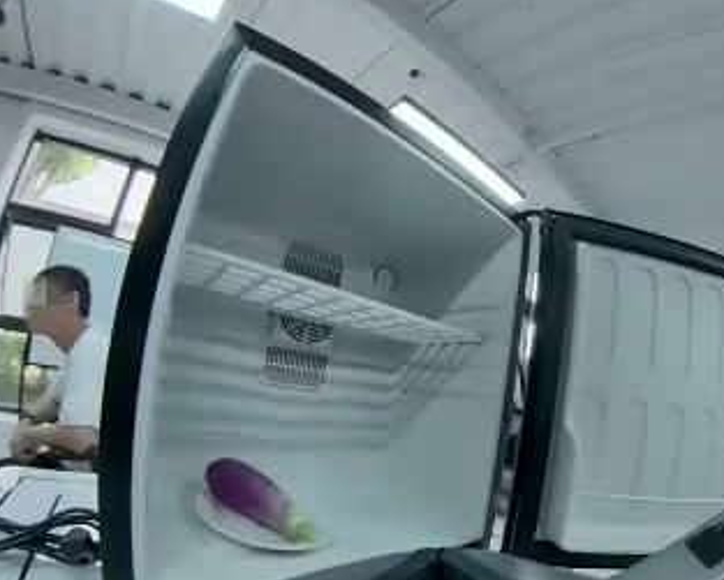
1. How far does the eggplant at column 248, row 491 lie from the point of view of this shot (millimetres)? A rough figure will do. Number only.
313
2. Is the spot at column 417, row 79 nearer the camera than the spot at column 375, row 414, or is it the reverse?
spot at column 375, row 414
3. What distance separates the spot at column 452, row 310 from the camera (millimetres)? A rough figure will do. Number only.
506
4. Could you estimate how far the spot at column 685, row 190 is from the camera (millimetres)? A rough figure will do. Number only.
2131
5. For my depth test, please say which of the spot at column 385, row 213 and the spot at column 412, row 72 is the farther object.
spot at column 412, row 72
